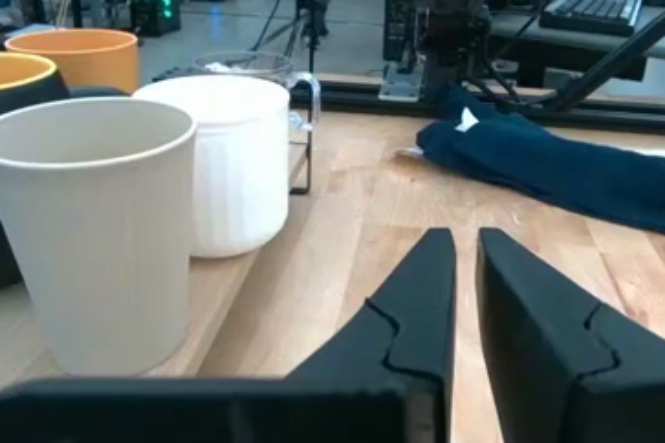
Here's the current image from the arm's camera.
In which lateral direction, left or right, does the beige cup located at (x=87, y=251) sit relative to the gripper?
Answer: left
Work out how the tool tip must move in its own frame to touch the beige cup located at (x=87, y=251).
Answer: left 13.3 cm, down 5.5 cm, forward 10.0 cm
